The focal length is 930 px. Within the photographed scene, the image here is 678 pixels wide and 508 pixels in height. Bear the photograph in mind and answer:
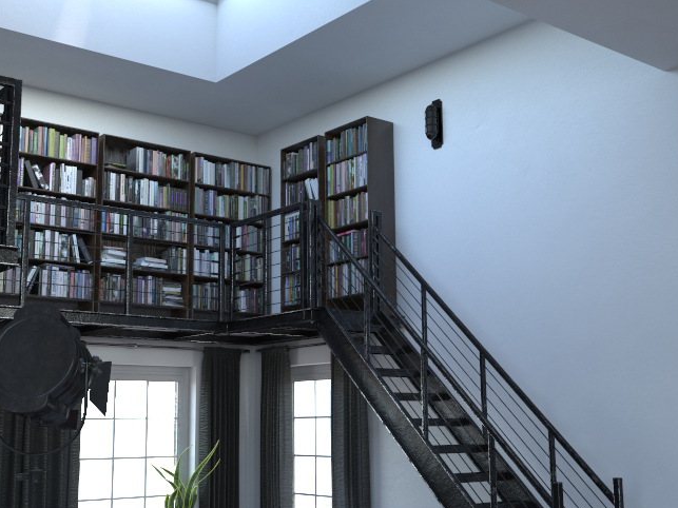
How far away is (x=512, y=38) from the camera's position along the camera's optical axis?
22.6 feet

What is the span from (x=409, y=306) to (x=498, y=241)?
2.68 ft

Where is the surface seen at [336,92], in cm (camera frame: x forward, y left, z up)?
(816, 2, 141)

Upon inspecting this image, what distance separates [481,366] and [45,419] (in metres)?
3.78

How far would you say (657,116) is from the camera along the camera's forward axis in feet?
19.3

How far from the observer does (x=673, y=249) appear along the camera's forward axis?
18.7ft

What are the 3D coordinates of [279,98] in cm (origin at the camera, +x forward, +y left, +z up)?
(829, 52, 138)

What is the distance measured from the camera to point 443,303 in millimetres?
6734

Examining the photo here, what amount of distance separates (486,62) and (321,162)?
1.74 metres

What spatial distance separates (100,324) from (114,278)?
935mm

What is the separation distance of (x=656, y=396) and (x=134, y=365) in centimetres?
457

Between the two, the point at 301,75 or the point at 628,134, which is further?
the point at 301,75

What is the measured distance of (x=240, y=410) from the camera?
8.81 metres

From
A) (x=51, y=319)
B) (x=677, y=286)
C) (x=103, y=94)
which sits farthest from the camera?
(x=103, y=94)

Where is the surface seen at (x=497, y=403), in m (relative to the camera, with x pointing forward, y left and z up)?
(6.62, -1.12, -1.06)

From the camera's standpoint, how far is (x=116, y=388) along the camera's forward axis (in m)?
8.18

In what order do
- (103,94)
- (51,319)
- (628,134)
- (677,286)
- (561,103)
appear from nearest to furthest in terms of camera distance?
(51,319) < (677,286) < (628,134) < (561,103) < (103,94)

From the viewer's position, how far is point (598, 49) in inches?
247

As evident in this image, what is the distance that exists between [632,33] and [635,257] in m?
1.41

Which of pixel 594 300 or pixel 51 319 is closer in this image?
pixel 51 319

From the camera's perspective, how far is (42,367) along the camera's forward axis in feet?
10.1

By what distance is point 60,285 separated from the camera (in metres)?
6.87

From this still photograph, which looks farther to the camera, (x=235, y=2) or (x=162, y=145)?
(x=162, y=145)
